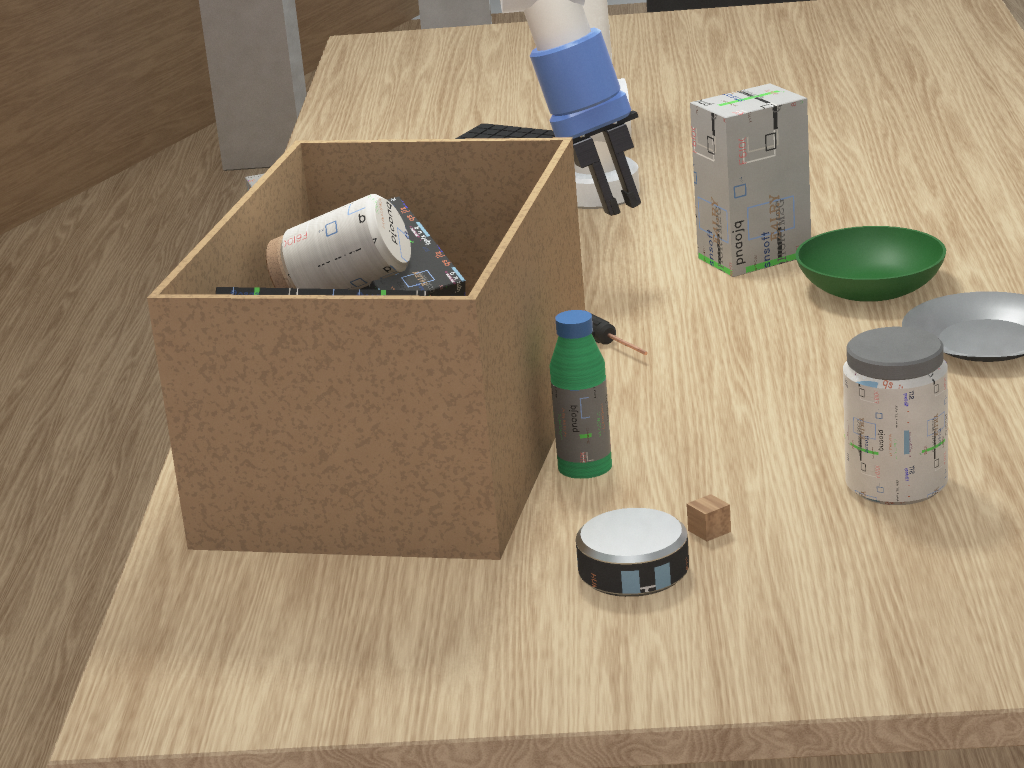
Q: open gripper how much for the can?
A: 0.3ft
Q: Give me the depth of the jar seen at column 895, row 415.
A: 5.6ft
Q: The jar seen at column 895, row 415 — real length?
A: 0.5ft
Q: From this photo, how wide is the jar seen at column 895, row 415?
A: 0.3ft
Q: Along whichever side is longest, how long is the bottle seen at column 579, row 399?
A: 0.5ft
